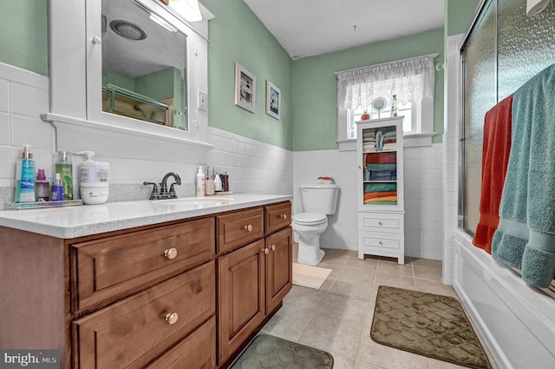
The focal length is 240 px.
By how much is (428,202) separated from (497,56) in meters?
1.68

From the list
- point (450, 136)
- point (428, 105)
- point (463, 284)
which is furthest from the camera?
point (428, 105)

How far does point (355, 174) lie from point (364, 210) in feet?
1.74

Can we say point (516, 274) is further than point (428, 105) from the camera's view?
No

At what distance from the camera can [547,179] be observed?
0.78m

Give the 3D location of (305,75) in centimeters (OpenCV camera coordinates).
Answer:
(39, -149, 336)

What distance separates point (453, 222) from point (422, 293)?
25.5 inches

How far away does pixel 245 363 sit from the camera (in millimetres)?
1218

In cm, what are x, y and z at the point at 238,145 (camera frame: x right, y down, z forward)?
(-35, -35, 221)

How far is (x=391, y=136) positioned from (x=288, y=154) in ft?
4.17

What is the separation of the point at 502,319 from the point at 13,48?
2.34 meters

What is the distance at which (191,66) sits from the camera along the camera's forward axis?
166cm

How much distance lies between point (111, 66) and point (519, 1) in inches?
82.3

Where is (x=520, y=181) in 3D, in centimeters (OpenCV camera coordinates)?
(92, -1, 92)

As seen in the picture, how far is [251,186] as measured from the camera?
2.42 meters

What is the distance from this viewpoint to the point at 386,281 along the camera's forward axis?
2.17 m

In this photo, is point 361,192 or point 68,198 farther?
point 361,192

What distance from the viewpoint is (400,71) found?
2.83m

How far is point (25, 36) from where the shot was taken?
93 cm

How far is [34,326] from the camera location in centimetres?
64

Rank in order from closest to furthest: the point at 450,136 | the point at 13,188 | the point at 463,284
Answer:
1. the point at 13,188
2. the point at 463,284
3. the point at 450,136

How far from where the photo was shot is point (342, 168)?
317 cm

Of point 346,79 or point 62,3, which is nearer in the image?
point 62,3
